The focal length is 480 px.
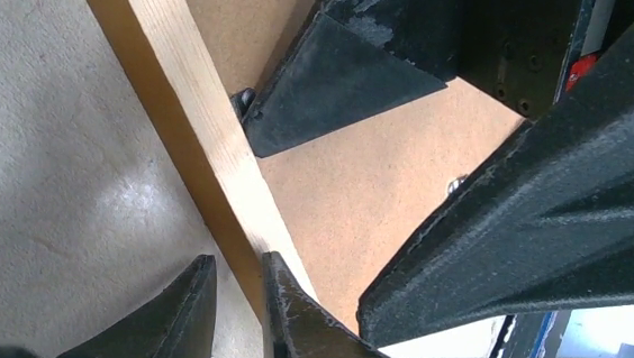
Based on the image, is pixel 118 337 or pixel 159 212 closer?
pixel 118 337

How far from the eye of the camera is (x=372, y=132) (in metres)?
0.202

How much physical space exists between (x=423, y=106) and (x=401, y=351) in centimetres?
12.9

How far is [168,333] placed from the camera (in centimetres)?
8.1

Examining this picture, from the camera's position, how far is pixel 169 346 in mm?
75

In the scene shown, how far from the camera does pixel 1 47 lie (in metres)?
0.104

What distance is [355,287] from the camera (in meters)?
0.209

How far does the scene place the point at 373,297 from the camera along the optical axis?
3.60 inches

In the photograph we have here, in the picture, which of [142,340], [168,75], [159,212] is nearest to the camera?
[142,340]

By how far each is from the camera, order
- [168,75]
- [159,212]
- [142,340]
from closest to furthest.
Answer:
[142,340], [168,75], [159,212]

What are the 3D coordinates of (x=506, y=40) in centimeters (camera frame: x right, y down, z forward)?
(5.4, -4.0, 14.6)

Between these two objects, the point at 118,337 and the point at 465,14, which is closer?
the point at 118,337

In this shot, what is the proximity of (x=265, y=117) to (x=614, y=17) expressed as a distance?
9.2 centimetres

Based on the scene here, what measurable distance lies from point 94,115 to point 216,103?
3.2cm

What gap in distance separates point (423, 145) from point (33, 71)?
171 mm

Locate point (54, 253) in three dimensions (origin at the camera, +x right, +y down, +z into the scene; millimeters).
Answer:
(-68, 19, 119)

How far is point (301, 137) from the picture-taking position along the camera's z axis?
15.6cm

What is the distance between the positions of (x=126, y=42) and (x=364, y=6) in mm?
66

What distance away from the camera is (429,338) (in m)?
0.284

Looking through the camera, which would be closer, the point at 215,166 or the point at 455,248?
the point at 455,248

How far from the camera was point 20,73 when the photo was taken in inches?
4.25

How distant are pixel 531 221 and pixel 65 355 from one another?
7.9 centimetres

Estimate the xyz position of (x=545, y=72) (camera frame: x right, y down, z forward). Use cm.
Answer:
(6.1, -2.9, 13.7)
